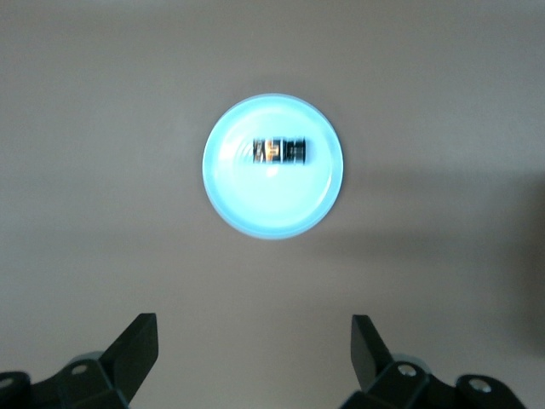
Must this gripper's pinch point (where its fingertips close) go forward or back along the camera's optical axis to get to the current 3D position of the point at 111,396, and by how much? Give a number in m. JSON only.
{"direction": "back", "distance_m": 0.079}

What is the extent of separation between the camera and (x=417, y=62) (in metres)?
0.413

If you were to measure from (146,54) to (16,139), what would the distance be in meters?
0.233

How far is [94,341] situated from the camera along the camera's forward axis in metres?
0.514

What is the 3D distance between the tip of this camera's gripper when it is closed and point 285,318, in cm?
32.9

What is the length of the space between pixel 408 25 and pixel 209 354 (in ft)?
1.738

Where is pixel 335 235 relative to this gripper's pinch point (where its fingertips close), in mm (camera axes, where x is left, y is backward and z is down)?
(-94, -290, -25)

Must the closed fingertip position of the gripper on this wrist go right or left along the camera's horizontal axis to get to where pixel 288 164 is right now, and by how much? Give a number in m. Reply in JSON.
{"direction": "right", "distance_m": 0.028}

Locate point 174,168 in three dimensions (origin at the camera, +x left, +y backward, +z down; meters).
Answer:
(0.140, -0.462, -0.056)

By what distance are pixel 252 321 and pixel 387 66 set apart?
393 mm

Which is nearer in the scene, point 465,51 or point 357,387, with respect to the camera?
point 465,51

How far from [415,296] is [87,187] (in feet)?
1.618

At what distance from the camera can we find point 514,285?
440mm

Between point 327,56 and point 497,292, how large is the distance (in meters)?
0.389

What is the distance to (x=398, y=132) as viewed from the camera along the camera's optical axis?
427 mm

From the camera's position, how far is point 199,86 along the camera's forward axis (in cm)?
44.3

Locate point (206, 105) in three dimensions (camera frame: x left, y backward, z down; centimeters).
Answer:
(9.3, -44.6, -13.9)

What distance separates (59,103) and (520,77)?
613 mm

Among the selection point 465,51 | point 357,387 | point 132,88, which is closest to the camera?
point 465,51

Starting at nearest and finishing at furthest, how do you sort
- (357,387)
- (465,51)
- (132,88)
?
(465,51)
(132,88)
(357,387)

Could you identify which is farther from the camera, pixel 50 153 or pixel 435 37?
pixel 50 153

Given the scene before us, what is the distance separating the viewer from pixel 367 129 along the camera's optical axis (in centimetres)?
43.0

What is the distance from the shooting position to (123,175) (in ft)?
1.545

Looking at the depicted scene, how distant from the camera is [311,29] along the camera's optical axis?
420 mm

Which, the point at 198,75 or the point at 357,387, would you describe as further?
the point at 357,387

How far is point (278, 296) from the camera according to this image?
0.474 m

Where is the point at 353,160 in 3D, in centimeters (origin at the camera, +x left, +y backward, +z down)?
(-10.4, -43.8, -6.3)
